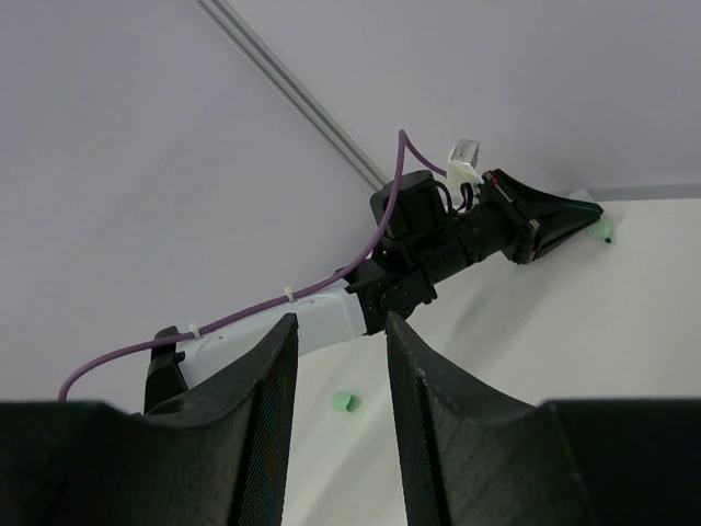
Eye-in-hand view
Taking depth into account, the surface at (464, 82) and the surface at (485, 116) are 5.6 cm apart.
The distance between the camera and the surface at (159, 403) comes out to 35.7 cm.
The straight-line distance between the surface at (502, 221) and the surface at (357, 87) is 36.3 cm.
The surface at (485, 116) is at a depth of 56.8 cm.
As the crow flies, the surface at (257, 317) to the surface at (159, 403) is 11.2 cm.
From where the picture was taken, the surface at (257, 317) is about 41.2 cm away.
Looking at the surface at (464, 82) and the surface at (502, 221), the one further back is the surface at (464, 82).
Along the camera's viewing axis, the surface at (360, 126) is 78.7 cm out.
